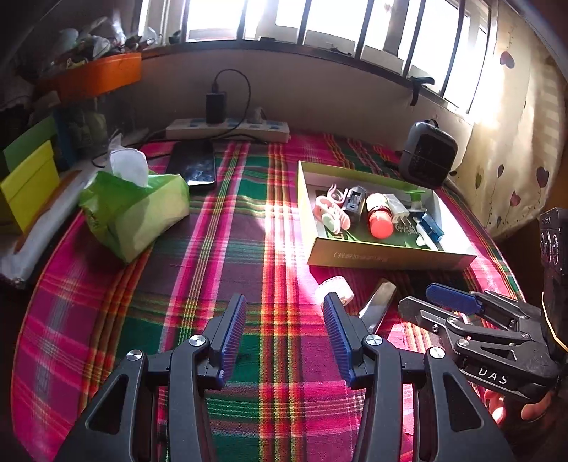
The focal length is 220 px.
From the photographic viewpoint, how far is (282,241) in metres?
0.218

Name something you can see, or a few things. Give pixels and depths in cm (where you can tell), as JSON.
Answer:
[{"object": "green tissue pack", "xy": [138, 209], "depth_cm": 16.0}, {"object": "power strip", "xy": [224, 127], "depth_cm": 37.2}, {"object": "dark phone", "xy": [193, 166], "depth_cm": 28.1}, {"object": "cap", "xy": [333, 284], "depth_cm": 16.1}, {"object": "orange tub", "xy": [99, 76]}]

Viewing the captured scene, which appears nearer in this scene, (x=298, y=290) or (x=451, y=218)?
(x=298, y=290)

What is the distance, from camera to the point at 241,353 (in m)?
0.139

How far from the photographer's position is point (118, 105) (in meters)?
0.314

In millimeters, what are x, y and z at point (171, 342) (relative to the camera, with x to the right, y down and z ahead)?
(-81, 74, 133)

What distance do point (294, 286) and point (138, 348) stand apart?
139 mm

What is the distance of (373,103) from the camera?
0.434 m

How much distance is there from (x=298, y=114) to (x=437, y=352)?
1.732ft

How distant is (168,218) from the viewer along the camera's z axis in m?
0.195

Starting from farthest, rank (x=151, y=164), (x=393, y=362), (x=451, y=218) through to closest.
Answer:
(x=151, y=164)
(x=451, y=218)
(x=393, y=362)

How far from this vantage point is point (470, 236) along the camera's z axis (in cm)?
30.2

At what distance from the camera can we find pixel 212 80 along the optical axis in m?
0.380

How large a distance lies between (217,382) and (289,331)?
0.324 ft

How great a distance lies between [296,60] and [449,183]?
48.7cm

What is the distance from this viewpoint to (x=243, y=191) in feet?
0.860

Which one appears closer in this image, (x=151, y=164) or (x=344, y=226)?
(x=344, y=226)

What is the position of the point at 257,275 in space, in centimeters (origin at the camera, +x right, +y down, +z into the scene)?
(-2.2, 2.9, 18.7)
